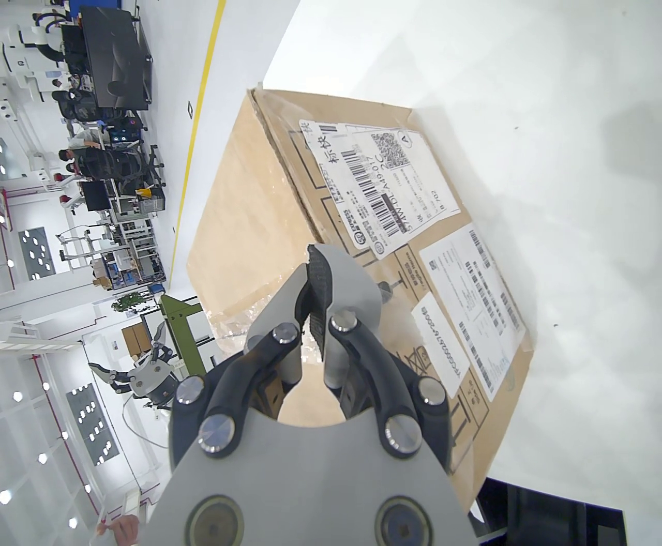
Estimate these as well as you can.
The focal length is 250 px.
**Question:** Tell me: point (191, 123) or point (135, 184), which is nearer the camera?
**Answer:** Point (191, 123).

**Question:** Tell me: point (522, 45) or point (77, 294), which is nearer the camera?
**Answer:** Point (522, 45).

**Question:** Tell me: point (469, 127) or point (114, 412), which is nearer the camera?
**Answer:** Point (469, 127).

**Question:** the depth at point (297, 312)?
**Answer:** ~0.10 m.

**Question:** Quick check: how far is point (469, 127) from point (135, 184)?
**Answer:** ~4.82 m.

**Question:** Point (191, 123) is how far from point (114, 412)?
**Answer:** ~6.08 m.

